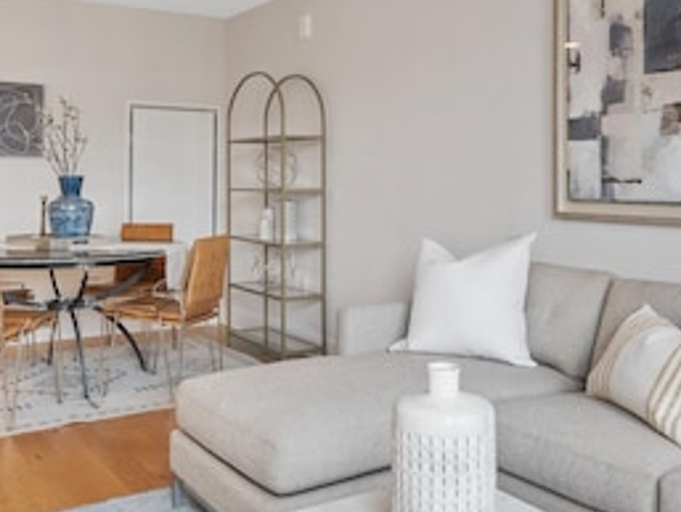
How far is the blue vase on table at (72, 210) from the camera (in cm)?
484.0
